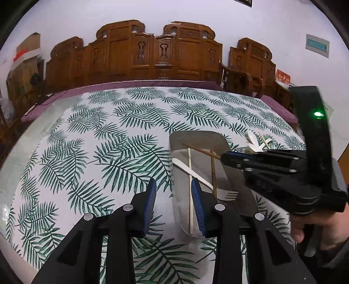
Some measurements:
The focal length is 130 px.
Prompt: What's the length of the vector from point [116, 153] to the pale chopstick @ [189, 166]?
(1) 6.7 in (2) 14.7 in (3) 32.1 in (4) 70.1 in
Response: (1)

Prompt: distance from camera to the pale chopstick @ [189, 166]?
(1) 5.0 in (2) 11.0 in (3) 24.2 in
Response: (2)

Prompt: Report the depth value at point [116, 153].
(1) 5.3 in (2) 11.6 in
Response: (2)

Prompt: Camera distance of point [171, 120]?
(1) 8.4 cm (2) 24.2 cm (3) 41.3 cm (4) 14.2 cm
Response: (3)

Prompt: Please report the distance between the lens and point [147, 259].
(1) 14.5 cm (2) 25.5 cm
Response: (1)

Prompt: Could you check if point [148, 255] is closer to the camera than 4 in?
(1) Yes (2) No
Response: (2)

